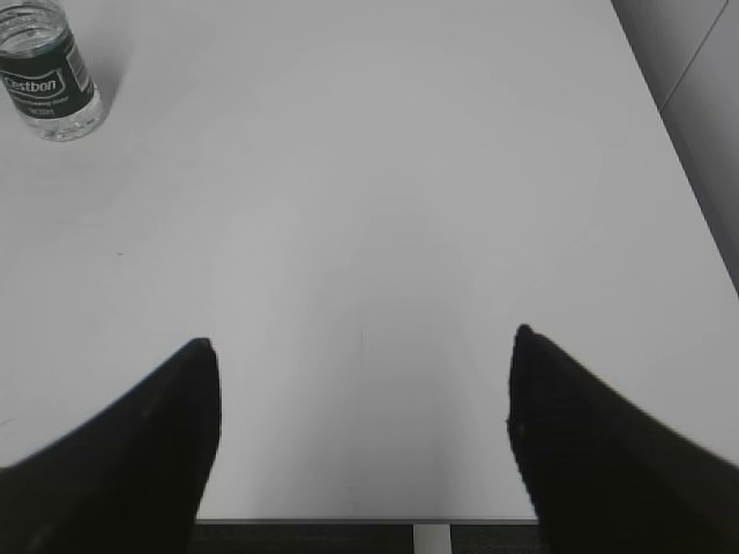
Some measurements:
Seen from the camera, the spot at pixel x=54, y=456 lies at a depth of 3.0 inches.
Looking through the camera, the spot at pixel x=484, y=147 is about 18.4 inches away.
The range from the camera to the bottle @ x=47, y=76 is 15.3 inches.
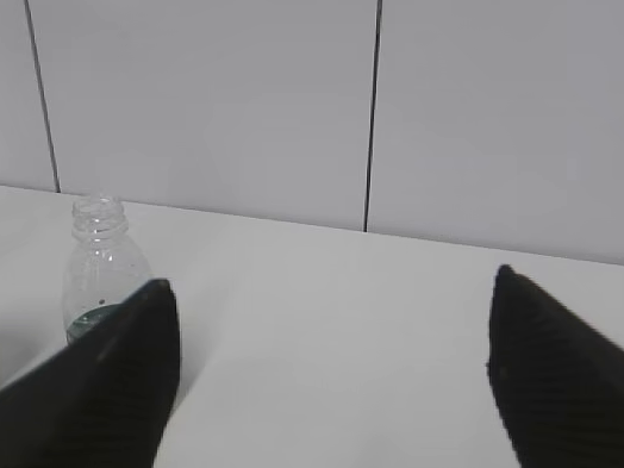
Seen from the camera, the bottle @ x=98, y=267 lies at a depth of 14.9 inches.
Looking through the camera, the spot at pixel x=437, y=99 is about 23.7 inches away.
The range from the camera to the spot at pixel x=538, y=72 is 22.2 inches.
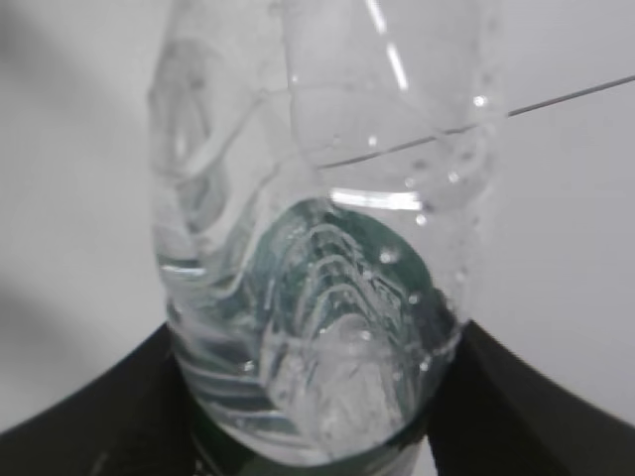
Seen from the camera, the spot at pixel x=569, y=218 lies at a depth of 16.1 inches.
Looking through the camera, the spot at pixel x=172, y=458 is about 3.3 inches away.
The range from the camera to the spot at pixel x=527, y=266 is 16.0 inches.
